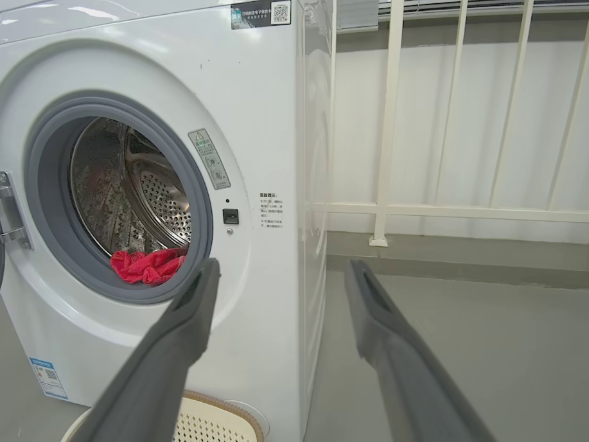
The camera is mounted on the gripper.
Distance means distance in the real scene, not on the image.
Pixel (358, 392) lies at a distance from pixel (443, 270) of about 27 inches.
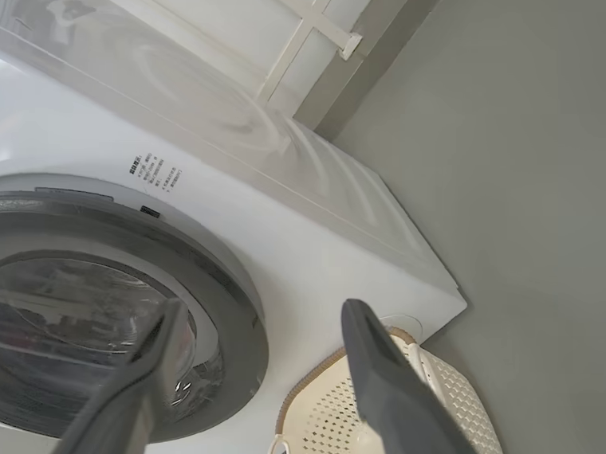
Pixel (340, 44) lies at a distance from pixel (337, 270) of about 40 inches.
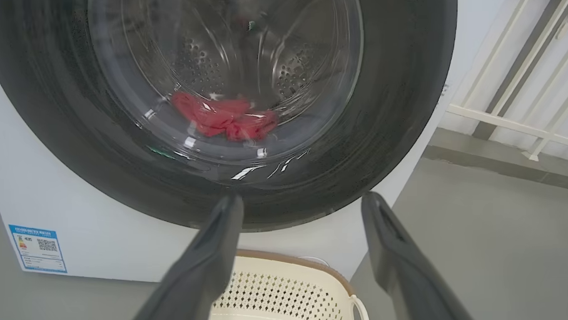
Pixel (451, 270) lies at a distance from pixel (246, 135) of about 28 inches.
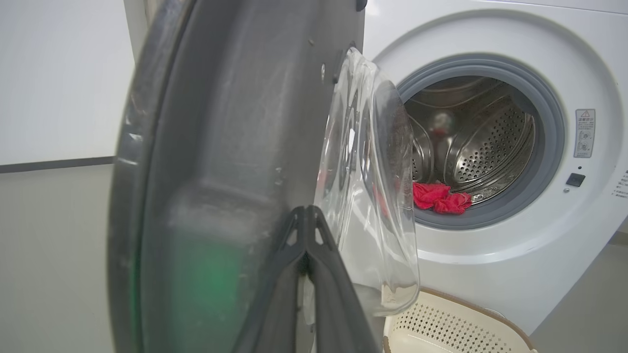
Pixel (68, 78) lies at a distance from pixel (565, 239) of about 82 inches.
